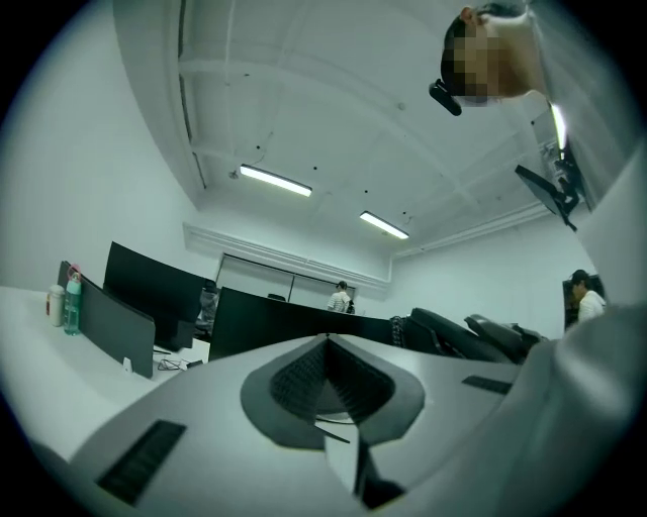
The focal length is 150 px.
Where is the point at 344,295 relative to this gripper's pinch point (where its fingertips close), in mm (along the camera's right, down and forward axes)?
(374, 621, 2685)

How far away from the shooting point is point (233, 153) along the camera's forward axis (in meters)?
2.159

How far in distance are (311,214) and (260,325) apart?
3543 millimetres

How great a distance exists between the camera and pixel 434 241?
2961 mm

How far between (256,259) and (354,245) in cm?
249.6

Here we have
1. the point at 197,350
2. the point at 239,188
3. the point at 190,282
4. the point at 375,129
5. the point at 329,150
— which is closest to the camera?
the point at 190,282

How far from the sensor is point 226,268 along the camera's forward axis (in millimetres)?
3187

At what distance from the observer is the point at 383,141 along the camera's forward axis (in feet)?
5.904

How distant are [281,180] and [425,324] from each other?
2481 mm

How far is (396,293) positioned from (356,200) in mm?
2711

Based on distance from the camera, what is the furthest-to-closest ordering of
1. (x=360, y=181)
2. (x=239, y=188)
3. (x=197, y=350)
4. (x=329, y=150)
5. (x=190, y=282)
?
(x=239, y=188)
(x=360, y=181)
(x=329, y=150)
(x=197, y=350)
(x=190, y=282)

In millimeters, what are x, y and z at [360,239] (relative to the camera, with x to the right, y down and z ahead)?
(1017, -549, 4152)

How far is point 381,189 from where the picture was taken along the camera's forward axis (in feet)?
8.703

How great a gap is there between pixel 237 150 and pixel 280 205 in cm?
157.7

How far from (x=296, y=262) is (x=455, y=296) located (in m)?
3.423

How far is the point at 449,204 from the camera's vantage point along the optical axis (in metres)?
2.481

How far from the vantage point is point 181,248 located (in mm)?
2554

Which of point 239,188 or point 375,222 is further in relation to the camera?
point 239,188

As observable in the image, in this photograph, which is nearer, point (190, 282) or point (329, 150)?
point (190, 282)

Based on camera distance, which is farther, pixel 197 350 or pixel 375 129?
pixel 375 129

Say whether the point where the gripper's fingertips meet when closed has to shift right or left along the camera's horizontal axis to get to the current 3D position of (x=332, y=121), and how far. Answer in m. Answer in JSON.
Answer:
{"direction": "right", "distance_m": 0.106}

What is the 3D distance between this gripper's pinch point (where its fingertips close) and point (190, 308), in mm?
787

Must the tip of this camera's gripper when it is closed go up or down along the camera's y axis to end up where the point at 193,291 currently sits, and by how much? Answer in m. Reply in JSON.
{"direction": "down", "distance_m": 0.095}

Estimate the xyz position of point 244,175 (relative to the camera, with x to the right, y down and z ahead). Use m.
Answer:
(-1.666, -1.771, 2.746)

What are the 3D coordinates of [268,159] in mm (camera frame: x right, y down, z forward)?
(-1002, -1825, 2382)

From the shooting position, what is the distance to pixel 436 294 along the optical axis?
291.5cm

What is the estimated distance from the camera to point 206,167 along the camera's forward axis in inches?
100.61
